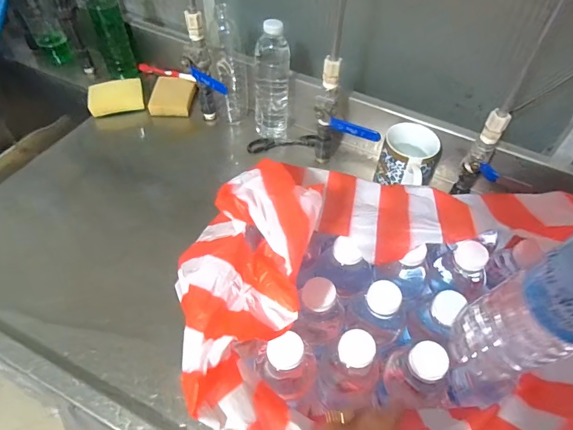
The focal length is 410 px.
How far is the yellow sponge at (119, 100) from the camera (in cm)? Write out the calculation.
Edge pixels: (87, 102), (143, 93)
Physical size ~ 11.4 cm
Apparent size = sqrt((143 - 87)**2 + (102 - 93)**2) = 57 px
Distance from the camera = focal length * physical size / apparent size = 410 * 11.4 / 57 = 82.0 cm
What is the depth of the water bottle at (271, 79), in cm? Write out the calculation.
Edge pixels: (272, 19), (271, 139)
Physical size ~ 21.6 cm
Apparent size = sqrt((272 - 271)**2 + (139 - 19)**2) = 120 px
Distance from the camera = focal length * physical size / apparent size = 410 * 21.6 / 120 = 73.8 cm
